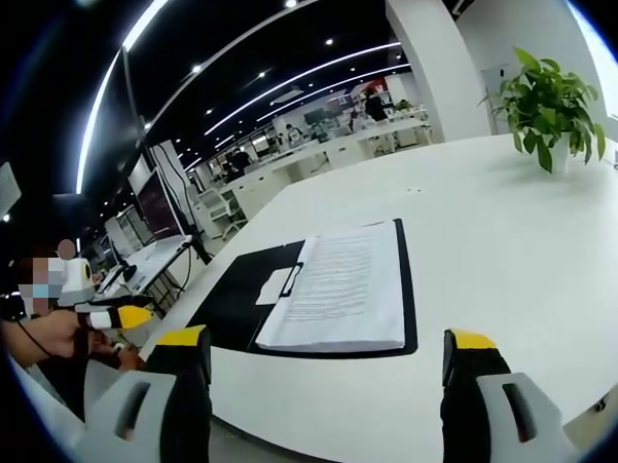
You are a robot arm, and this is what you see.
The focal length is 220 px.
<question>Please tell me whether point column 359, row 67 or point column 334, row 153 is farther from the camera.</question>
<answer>Point column 359, row 67 lies farther out.</answer>
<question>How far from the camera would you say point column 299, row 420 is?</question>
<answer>About 0.18m from the camera.</answer>
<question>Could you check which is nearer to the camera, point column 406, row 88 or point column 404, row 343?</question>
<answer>Point column 404, row 343, I think.</answer>
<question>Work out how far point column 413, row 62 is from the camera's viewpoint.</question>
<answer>Its depth is about 1.96m.</answer>
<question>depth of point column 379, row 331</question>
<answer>That's 0.23m.</answer>
